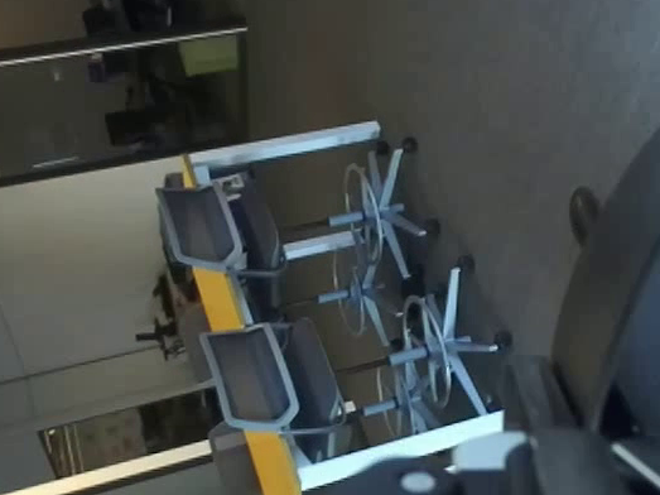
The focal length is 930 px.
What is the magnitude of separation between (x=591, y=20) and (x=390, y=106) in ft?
5.182

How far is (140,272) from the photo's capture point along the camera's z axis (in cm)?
646.7

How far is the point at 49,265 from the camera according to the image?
6.256 meters

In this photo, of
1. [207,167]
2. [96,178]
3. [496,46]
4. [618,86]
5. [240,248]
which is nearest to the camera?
[618,86]

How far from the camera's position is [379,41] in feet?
13.250

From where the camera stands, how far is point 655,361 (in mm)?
175

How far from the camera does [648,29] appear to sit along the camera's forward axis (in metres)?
2.319

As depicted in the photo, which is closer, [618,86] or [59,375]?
[618,86]

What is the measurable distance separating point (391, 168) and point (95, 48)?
9.337 feet

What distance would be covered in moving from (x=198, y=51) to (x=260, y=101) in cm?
51.4

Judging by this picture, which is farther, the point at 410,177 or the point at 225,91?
the point at 225,91

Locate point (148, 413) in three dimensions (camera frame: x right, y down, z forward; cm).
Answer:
(-127.9, 117.9, 660.3)

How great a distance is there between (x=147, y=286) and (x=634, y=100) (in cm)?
465.3

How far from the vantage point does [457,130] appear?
136.62 inches

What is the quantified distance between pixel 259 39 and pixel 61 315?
2.322m

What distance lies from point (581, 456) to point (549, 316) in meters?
3.010

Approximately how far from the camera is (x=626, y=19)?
2.389 meters

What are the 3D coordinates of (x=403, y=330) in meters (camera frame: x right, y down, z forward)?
(0.332, 0.373, 4.138)

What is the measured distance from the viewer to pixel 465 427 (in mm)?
3530

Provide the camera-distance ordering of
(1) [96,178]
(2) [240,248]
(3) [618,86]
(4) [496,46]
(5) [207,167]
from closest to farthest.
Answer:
(3) [618,86], (4) [496,46], (2) [240,248], (5) [207,167], (1) [96,178]

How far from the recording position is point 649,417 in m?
0.175

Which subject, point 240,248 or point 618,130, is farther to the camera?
point 240,248

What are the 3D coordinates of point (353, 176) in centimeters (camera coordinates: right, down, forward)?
(11.9, -33.9, 443.5)
